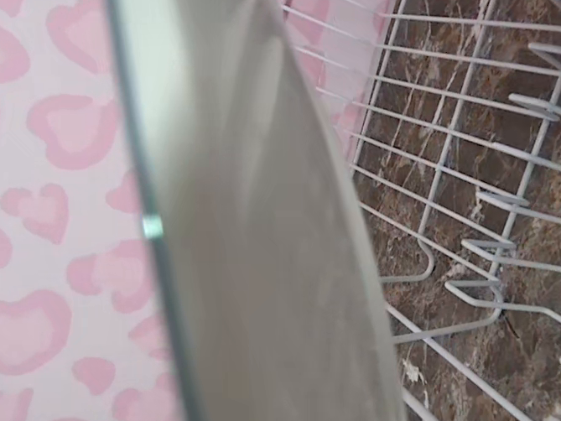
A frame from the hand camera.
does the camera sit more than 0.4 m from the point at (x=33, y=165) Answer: Yes.
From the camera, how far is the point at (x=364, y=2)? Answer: Its depth is about 0.554 m.
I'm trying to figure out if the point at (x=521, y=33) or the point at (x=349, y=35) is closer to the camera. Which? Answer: The point at (x=521, y=33), by the look of it.
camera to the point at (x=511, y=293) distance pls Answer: 0.355 m from the camera.
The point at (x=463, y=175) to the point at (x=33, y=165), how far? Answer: The distance is about 0.334 m.
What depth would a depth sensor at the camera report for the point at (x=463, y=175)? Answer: Maybe 0.410 m.
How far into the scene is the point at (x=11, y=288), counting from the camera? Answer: It's roughly 0.501 m from the lens.
